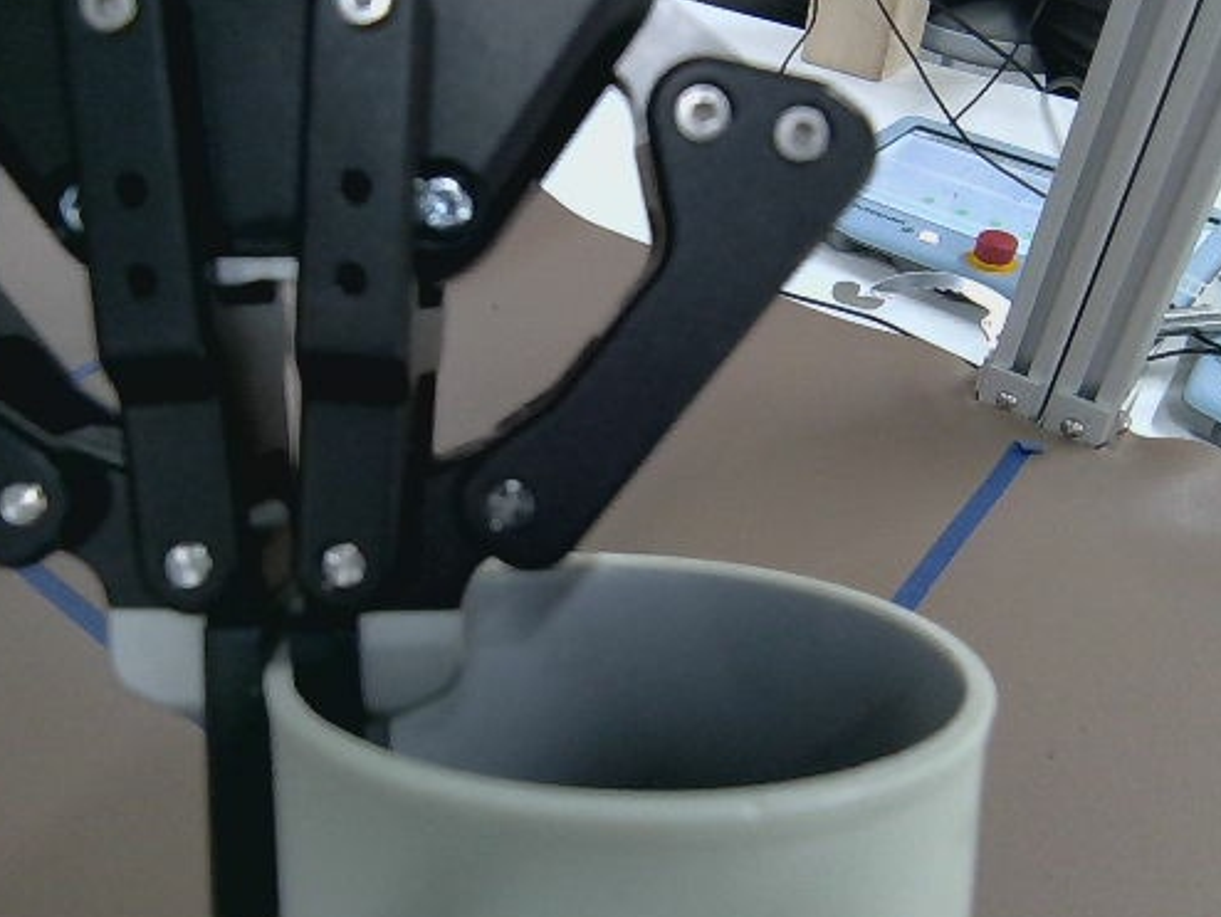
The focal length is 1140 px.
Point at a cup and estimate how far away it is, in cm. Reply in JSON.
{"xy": [675, 804], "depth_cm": 11.4}
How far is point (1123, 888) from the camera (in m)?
0.376
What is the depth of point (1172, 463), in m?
0.545
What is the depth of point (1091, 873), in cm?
37.9
